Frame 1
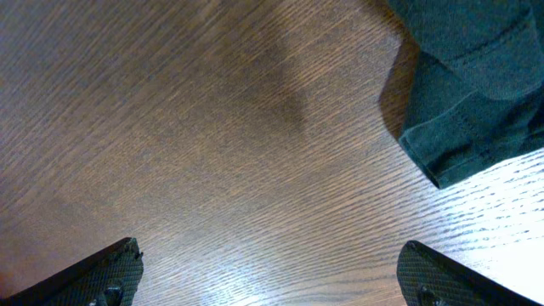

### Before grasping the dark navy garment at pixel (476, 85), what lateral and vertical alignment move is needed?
right 0.075 metres, up 0.052 metres

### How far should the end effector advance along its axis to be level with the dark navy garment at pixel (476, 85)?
about 0.029 metres

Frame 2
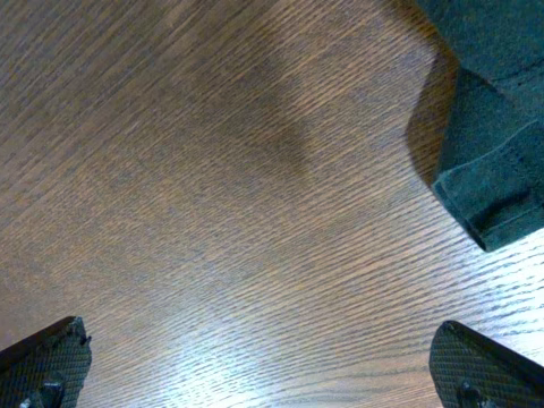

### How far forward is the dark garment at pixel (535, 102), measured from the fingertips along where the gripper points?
about 0.028 metres

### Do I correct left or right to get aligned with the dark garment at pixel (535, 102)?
right

